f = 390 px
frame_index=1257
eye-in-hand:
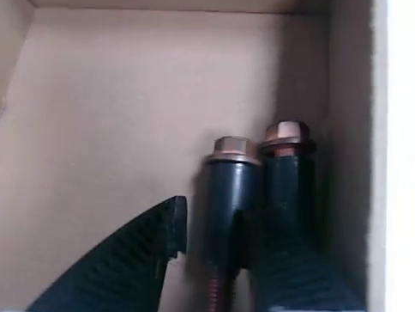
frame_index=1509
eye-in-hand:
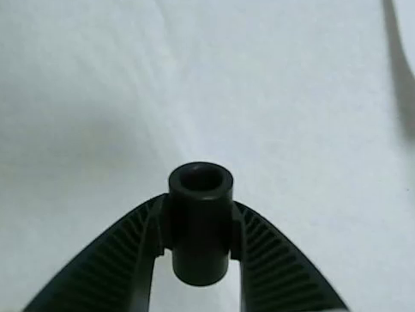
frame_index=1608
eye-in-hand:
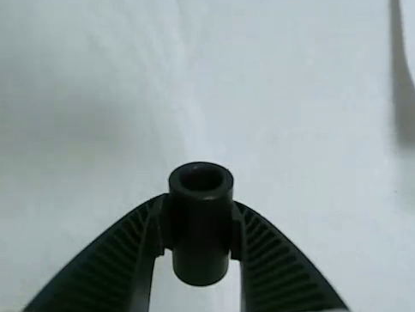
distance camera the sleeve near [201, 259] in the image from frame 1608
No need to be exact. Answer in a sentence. The camera is 5 inches from the sleeve near [201, 259] in the image from frame 1608.
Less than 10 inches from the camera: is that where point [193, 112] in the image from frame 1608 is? Yes.
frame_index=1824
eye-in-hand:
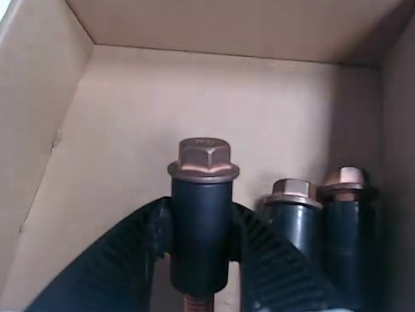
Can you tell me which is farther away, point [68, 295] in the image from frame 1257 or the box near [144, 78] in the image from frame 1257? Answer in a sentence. The box near [144, 78] in the image from frame 1257 sits farther back.
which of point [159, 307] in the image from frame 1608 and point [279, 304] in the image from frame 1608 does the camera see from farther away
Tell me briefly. Farther: point [159, 307] in the image from frame 1608
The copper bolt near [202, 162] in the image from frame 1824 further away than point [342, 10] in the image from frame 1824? No.
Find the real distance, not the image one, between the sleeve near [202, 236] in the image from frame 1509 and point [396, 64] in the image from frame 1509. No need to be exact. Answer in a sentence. I get 5 inches.
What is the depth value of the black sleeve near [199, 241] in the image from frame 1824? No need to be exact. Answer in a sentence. It's 5 inches away.
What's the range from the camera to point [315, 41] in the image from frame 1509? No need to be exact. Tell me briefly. 7 inches or so.
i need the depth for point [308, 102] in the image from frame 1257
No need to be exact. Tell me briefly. Somewhere near 6 inches.
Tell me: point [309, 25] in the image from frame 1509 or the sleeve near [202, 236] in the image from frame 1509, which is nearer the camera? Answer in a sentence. The sleeve near [202, 236] in the image from frame 1509 is nearer the lens.
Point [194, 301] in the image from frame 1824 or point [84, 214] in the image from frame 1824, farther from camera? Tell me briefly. Probably point [84, 214] in the image from frame 1824.
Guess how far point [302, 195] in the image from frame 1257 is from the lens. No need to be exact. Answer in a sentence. I'd estimate 5 inches.
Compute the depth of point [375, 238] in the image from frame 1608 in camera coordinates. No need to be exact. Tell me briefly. 8 inches from the camera.
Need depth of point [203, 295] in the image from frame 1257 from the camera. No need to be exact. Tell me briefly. 5 inches from the camera.
